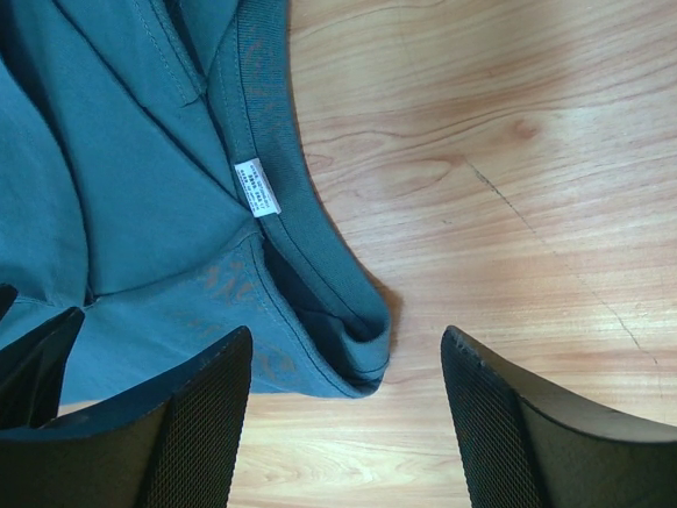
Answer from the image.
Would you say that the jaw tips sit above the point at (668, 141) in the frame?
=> No.
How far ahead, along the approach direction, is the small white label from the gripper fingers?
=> 83 mm or so.
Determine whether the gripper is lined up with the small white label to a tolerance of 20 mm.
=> No
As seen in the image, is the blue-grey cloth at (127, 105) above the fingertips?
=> Yes.
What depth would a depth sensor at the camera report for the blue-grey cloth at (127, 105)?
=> That's 201 mm.
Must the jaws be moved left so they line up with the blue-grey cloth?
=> Yes
